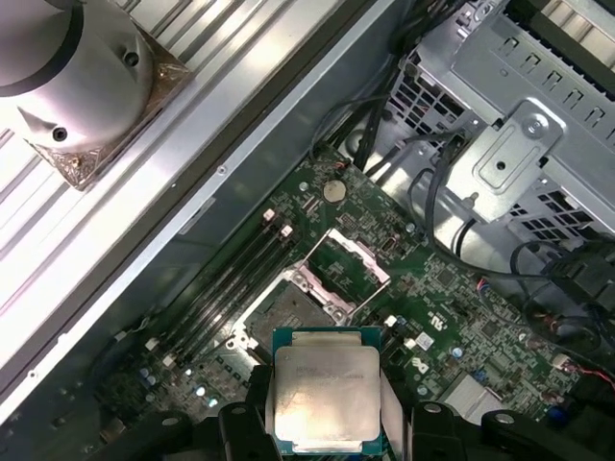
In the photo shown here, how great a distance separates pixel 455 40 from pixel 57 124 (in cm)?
33.2

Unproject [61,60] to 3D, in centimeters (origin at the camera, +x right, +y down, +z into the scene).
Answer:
(-17.7, -12.7, 27.4)

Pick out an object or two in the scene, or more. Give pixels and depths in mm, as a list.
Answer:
- motherboard (451,287): 332 mm

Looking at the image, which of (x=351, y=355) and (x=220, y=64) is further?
(x=220, y=64)

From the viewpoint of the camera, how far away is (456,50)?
0.263m

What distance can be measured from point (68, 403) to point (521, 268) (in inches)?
15.06

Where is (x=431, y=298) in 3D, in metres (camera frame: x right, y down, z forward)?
(0.111, 0.055, 0.332)

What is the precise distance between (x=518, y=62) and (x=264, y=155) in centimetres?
18.8

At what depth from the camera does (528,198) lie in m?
0.299

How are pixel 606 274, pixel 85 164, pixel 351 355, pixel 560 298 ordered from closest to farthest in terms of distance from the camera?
pixel 351 355
pixel 606 274
pixel 560 298
pixel 85 164

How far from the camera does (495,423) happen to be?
0.105 metres

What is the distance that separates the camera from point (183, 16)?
0.378 m

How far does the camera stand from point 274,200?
1.115ft

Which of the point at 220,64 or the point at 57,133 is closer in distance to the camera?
the point at 57,133

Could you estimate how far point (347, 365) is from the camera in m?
0.154

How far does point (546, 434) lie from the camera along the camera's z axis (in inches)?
3.90

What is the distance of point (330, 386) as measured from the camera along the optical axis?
0.503 ft

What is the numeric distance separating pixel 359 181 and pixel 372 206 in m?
0.025
